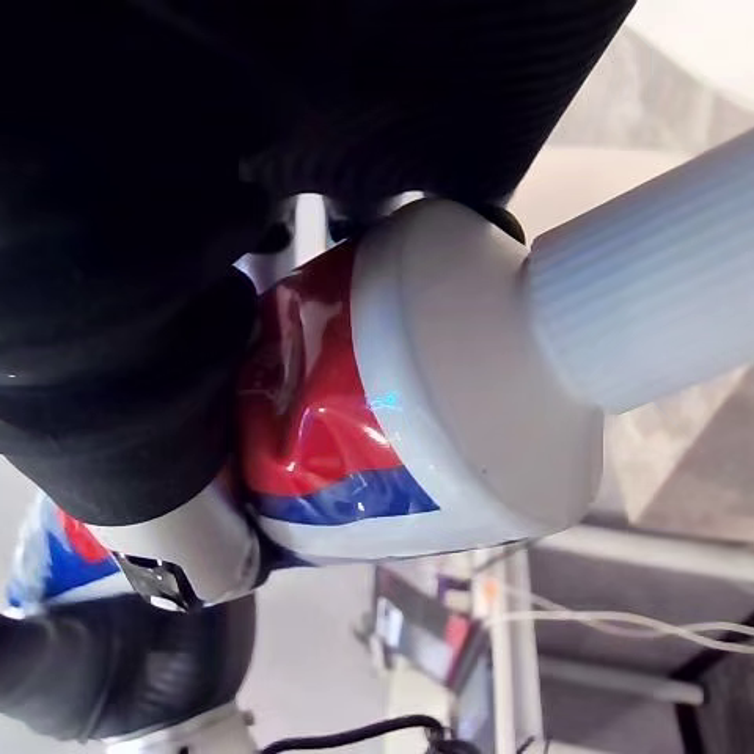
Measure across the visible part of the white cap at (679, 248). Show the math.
Physical size ≈ 2.7 cm
Endpoints: (647, 183), (738, 364)
Size in pixels = √((738 − 647)² + (364 − 183)²) = 203 px
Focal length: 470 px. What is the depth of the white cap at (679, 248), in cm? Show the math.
Depth = focal length × physical size ÷ size in pixels = 470 × 2.7 ÷ 203 = 6.3 cm
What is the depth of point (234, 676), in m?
0.18
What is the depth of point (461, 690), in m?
1.00
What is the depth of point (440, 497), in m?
0.06
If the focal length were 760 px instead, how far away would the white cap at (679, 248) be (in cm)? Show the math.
Depth = focal length × physical size ÷ size in pixels = 760 × 2.7 ÷ 203 = 10.1 cm
